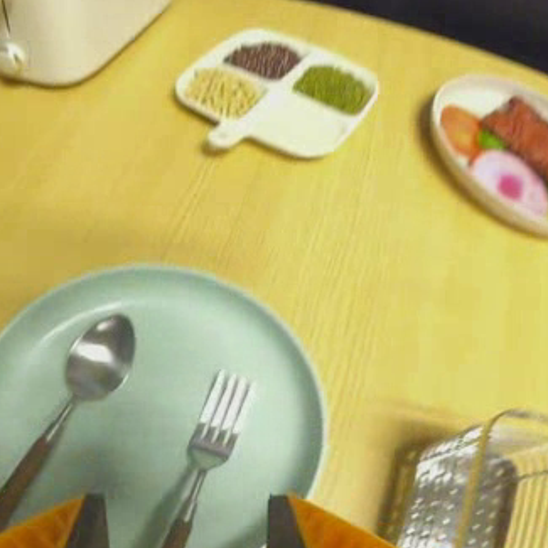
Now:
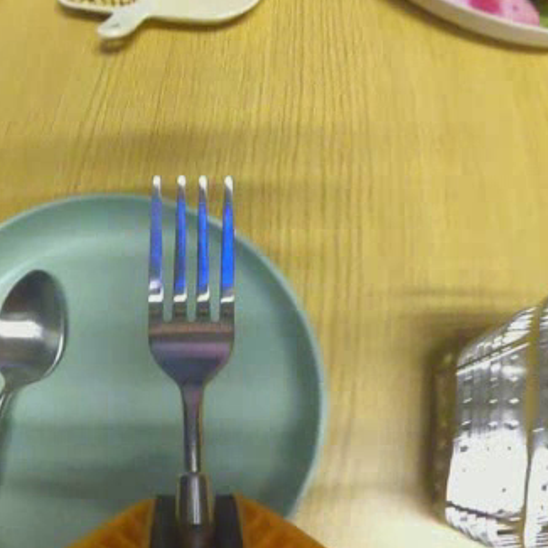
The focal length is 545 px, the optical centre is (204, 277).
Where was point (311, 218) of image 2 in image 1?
[335, 333]
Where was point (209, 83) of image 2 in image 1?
[283, 206]
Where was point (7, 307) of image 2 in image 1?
[88, 334]
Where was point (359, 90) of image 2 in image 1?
[395, 240]
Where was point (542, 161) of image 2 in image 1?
[514, 322]
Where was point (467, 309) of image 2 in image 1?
[432, 422]
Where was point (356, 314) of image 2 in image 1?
[351, 408]
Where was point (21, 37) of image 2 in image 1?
[134, 113]
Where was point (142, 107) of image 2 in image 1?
[227, 210]
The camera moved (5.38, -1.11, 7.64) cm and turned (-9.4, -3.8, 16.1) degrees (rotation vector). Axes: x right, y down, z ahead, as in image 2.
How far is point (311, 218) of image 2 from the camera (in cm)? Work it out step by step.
Match in image 1: (335, 333)
Lens distortion: too large to triangulate
Depth ≈ 26.2 cm
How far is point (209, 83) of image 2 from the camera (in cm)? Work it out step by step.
Match in image 1: (283, 206)
Lens distortion: too large to triangulate
Depth ≈ 30.6 cm
